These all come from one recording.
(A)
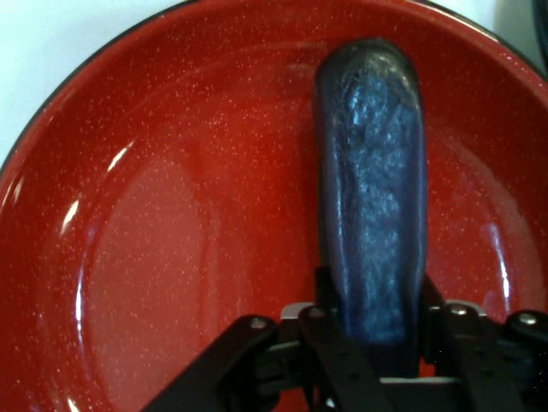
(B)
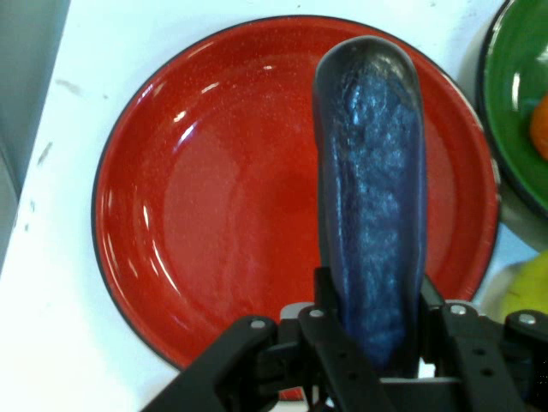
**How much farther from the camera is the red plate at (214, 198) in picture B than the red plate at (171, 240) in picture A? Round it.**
5in

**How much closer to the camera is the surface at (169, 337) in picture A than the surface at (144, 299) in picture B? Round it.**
4in

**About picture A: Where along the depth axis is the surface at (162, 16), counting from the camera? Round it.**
8in

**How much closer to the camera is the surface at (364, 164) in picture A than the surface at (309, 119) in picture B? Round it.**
8in

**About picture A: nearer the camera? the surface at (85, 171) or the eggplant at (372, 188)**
the eggplant at (372, 188)

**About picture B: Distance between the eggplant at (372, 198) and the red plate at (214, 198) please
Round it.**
8in

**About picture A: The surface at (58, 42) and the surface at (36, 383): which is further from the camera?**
the surface at (58, 42)

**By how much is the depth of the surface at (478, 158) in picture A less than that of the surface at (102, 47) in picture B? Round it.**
7in

